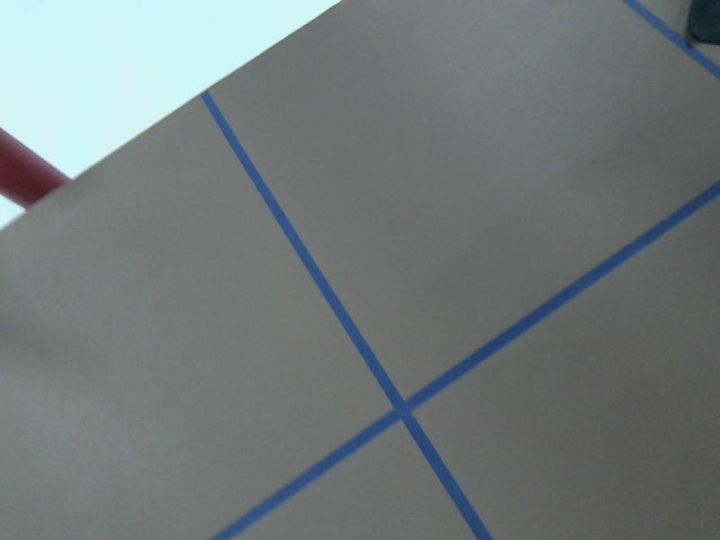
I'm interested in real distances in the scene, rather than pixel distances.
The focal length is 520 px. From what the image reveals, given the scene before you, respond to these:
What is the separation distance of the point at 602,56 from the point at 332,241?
31.4 cm

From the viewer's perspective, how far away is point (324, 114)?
53.8 centimetres

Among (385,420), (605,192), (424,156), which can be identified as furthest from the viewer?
(424,156)

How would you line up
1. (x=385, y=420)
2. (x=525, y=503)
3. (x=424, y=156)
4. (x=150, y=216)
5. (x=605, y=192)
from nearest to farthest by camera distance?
(x=525, y=503)
(x=385, y=420)
(x=605, y=192)
(x=424, y=156)
(x=150, y=216)

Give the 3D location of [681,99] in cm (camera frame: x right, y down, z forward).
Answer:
(29.0, -15.7, 47.1)

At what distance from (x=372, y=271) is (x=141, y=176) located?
27.7 cm

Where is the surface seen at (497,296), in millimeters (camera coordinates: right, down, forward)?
(116, 20, 441)

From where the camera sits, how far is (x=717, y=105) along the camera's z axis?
18.20 inches

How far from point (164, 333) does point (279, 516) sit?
7.68 inches

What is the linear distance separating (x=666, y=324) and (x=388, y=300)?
221 mm

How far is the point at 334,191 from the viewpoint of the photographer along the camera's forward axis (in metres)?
0.505

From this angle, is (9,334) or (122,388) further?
(9,334)

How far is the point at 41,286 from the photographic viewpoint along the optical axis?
1.743 feet

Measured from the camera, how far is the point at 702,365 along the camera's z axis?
1.296ft

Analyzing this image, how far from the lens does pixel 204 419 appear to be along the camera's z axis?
454mm

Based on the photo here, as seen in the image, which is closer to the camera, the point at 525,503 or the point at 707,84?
the point at 525,503

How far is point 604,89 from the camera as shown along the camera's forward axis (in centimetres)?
48.8

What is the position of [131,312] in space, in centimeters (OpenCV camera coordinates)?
(-22.0, 3.8, 50.2)

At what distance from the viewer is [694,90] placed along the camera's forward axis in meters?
0.471

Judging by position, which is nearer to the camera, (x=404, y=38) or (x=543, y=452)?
(x=543, y=452)

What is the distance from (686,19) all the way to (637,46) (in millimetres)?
55

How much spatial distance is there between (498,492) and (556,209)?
0.783 feet

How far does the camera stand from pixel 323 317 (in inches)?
18.26
